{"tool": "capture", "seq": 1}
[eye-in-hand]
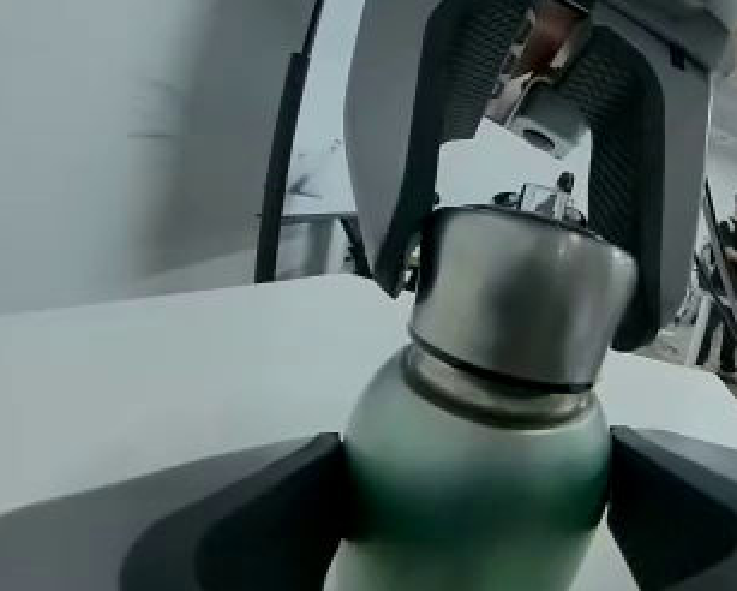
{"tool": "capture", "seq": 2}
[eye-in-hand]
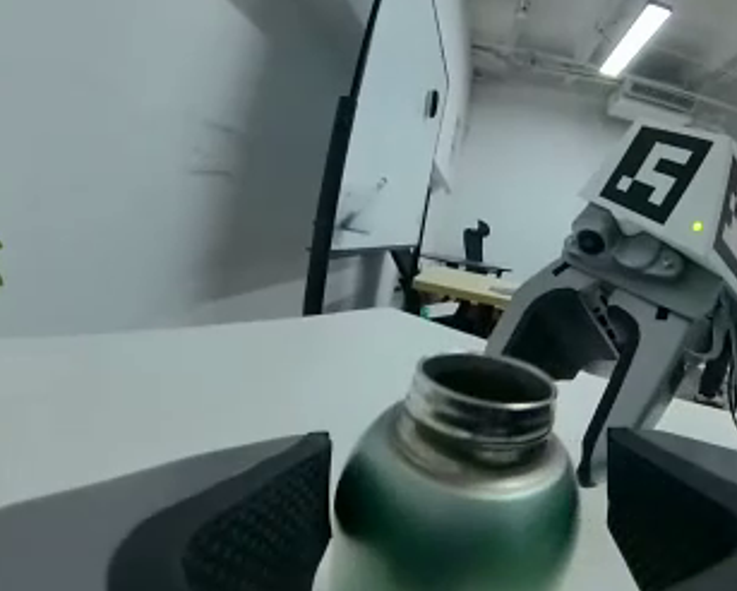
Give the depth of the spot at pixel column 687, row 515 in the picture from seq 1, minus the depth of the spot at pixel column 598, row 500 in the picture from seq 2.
-14.8 cm

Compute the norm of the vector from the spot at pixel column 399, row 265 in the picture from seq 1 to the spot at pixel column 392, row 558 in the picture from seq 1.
7.7 cm

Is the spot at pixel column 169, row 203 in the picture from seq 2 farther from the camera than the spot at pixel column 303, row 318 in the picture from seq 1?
yes

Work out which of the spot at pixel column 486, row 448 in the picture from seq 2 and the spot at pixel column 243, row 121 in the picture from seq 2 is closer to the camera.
the spot at pixel column 486, row 448 in the picture from seq 2

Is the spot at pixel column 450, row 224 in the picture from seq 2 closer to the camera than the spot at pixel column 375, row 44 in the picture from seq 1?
no

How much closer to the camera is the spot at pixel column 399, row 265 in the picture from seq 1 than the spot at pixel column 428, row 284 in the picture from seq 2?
125.9 cm

